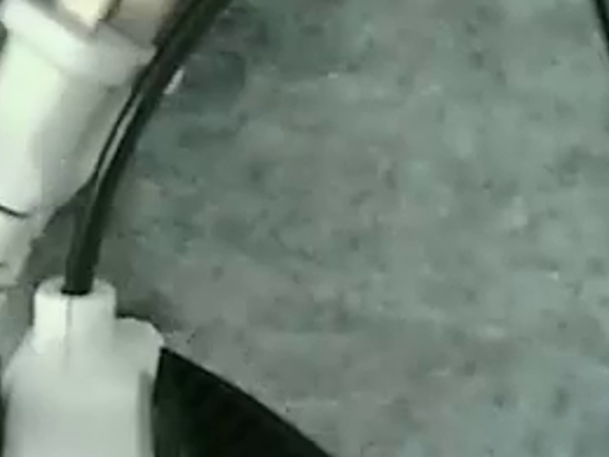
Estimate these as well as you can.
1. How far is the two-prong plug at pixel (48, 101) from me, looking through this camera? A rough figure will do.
12 centimetres.
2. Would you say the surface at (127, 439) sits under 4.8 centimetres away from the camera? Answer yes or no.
No.
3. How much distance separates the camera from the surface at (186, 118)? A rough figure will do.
14 centimetres.
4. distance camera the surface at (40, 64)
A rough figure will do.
11 centimetres.
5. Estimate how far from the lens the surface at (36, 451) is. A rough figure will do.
12 centimetres.
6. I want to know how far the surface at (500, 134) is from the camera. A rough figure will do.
15 centimetres.
